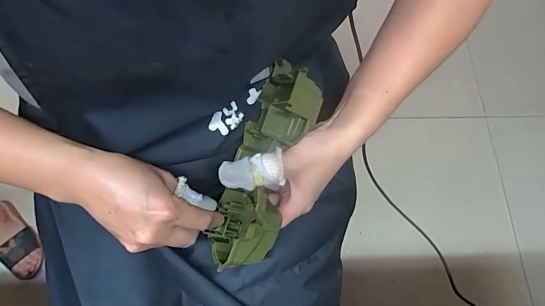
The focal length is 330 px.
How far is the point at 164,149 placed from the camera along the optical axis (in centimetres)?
29.1

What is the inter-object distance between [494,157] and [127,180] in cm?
117.7

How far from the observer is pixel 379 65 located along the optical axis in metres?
0.294

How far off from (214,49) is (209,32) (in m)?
0.014

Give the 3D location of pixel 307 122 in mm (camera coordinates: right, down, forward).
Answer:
(31, -27, 289)

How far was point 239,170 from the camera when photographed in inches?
10.26

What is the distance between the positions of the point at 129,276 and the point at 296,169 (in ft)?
0.692

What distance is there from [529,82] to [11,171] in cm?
243.8

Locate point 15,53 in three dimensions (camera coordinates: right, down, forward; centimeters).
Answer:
(-15.3, -5.9, 19.5)

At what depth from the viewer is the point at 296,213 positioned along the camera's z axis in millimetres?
293

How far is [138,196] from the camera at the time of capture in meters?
0.242

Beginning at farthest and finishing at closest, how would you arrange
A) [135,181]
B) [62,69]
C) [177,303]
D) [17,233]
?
[17,233] → [177,303] → [135,181] → [62,69]

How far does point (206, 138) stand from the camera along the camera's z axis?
0.972ft

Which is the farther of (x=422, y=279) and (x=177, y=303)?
(x=422, y=279)

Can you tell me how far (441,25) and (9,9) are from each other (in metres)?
0.311

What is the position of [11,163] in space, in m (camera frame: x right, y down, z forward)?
(-0.192, 0.008, 0.241)

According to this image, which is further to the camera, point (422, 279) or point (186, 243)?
point (422, 279)

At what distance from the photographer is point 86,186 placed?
246mm

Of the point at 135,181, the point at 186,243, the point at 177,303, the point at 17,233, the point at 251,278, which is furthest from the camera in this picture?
the point at 17,233

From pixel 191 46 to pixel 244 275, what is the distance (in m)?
0.211

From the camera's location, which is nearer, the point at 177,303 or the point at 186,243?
the point at 186,243

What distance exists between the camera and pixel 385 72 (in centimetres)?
29.0

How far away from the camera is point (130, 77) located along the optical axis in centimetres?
21.6
